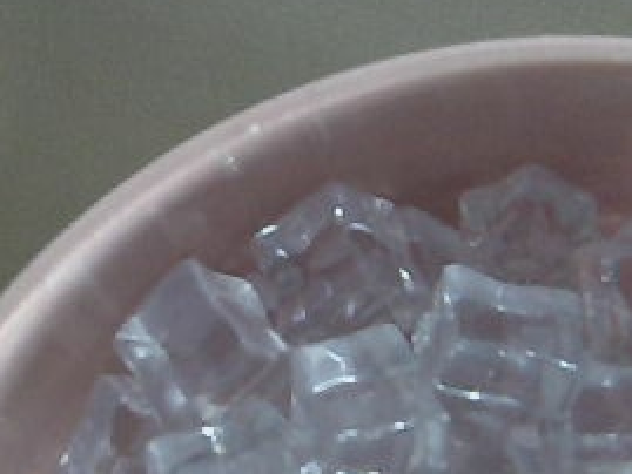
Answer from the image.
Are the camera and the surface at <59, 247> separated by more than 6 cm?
Yes.
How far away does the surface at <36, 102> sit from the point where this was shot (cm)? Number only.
23.4
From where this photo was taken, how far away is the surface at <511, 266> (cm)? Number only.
19.5
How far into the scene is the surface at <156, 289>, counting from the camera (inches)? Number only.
7.4
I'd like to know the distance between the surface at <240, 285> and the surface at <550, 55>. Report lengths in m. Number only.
0.068
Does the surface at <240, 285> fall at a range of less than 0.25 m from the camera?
Yes.
